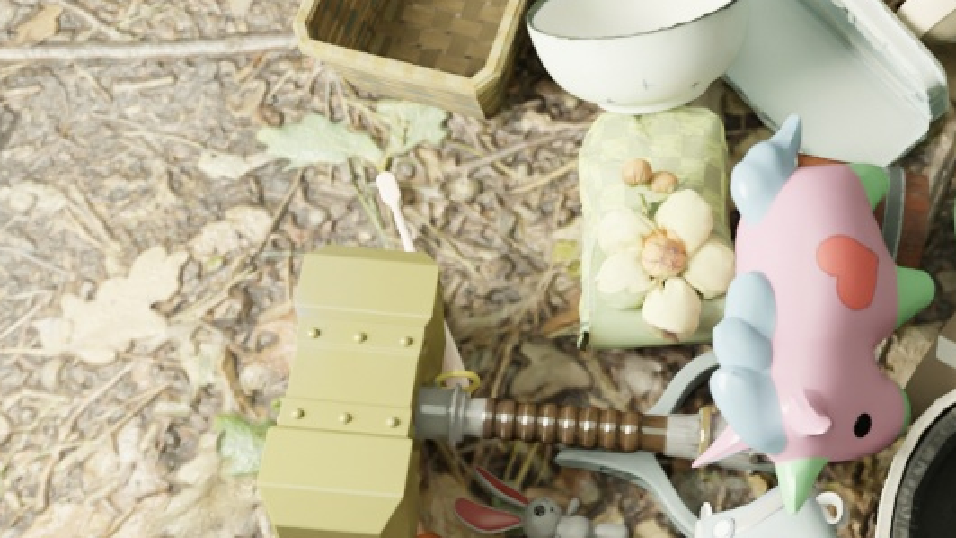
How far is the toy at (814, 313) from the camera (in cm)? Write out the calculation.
Edges: (837, 162), (792, 512)
Actual size ≈ 21.2 cm
Apparent size = √((837 - 792)² + (512 - 162)²) = 353 px
Focal length ≈ 1650 px
Depth = focal length · actual size / apparent size = 1650 · 21.2 / 353 = 99.1 cm
